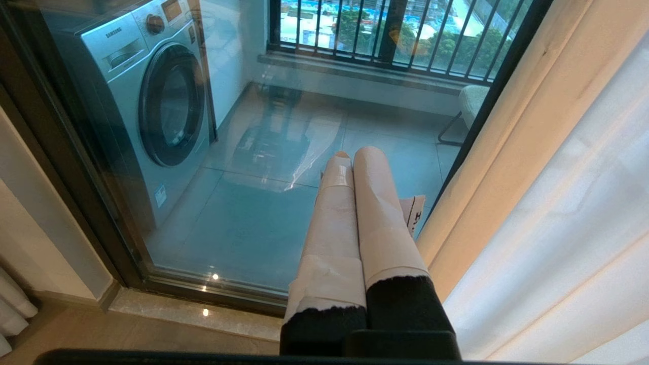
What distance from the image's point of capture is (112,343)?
1098mm

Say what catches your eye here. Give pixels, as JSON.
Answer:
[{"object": "washing machine", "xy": [152, 102]}]
